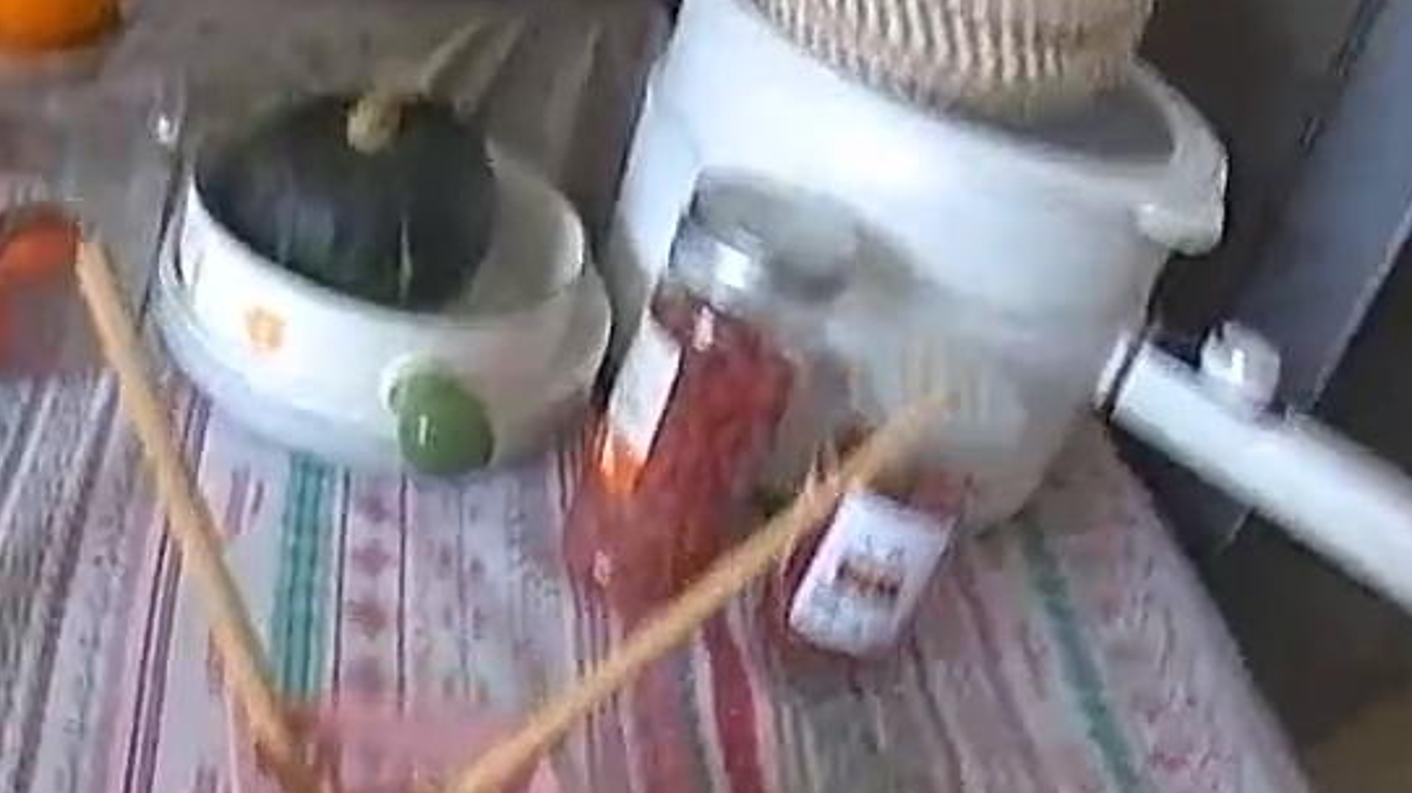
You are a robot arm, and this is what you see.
Estimate the camera's range to the squash at (x=377, y=194). Don't use digits.
=> twenty-three inches
Give me the width of the squash at (x=377, y=194), please. Don't use digits.
=> four inches
